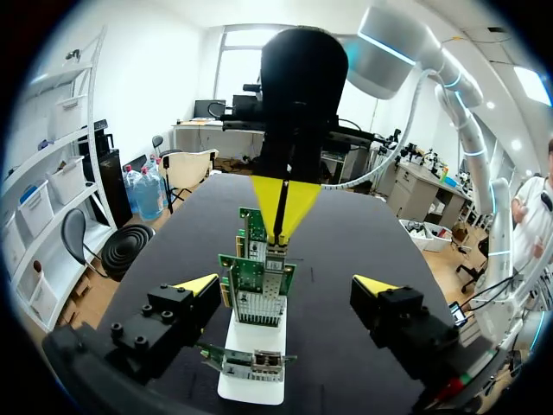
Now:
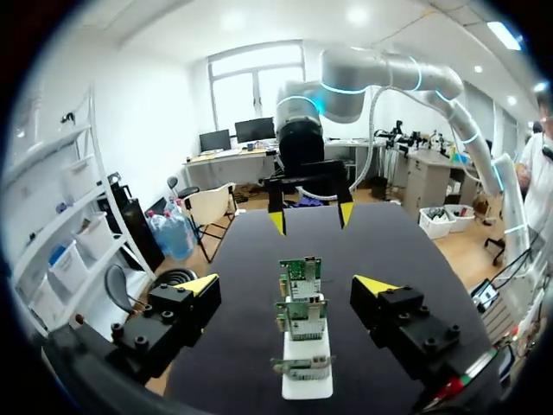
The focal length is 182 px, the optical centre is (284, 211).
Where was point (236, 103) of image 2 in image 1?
[239, 76]
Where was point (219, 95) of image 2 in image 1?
[224, 65]
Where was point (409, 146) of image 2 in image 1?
[402, 156]
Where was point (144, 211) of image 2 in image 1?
[123, 165]
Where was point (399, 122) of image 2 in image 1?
[398, 131]
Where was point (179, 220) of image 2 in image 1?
[154, 179]
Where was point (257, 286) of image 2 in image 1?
[211, 249]
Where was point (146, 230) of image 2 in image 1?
[120, 184]
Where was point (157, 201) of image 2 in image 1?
[138, 158]
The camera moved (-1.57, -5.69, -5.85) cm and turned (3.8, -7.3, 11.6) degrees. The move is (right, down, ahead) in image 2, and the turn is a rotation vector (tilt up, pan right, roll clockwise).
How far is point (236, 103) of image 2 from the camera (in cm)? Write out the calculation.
In image 1: (239, 76)
Lens distortion: too large to triangulate
Depth by eye ≈ 269.8 cm
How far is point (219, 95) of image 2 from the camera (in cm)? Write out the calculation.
In image 1: (224, 65)
Lens distortion: too large to triangulate
Depth by eye ≈ 263.0 cm
